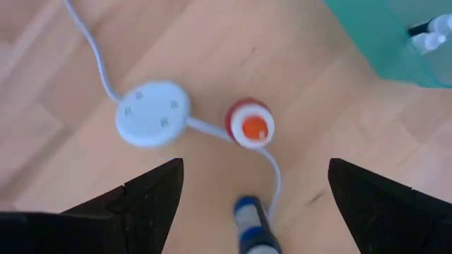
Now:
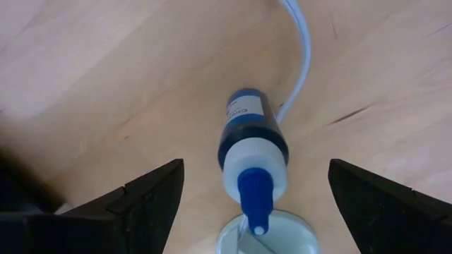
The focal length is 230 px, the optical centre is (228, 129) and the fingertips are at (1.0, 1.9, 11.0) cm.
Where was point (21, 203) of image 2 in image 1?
out of view
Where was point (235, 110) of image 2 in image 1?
[242, 221]
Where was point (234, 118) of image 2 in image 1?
[243, 231]
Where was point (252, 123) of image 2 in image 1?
[256, 235]
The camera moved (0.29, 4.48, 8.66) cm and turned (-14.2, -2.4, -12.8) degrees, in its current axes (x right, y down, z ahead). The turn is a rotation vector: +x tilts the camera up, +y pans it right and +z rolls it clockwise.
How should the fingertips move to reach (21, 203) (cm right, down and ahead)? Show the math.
In image 1: out of view, so can't triangulate
Depth by eye ~ 21.2 cm
Right of the camera ~ -19.3 cm
Down from the camera ~ 6.9 cm
Offset = (right, down, depth) - fingertips = (-19.3, 6.9, 21.2) - (1.0, 1.9, 11.0) = (-20.3, 5.0, 10.2) cm
Is that point where the fingertips would close? no
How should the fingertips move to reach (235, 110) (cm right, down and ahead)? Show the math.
In image 1: (242, 221)
Lens distortion: small
With the camera's turn undone = (242, 221) rotated by (14.2, 2.4, 12.8) degrees = (237, 162)
Shift in y = 162 - 110 = 52 px
Pixels from centre = 162 - 129 = 33 px
Depth = (focal length * move down - pixels from centre * move ahead) / shift = (230 * 4.48 - 33 * 8.66) / 52 = (1030.4 - 285.78) / 52 = 744.62 / 52 = 14.3 cm
Right of the camera = (x - centre x) * depth / focal length = (235 - 228) * 14.3 / 230 = 0.4 cm
Down from the camera = (y - centre y) * depth / focal length = (110 - 129) * 14.3 / 230 = -1.2 cm
Offset = (right, down, depth) - fingertips = (0.4, -1.2, 14.3) - (1.0, 1.9, 11.0) = (-0.6, -3.1, 3.3) cm
Is that point where the fingertips would close? no
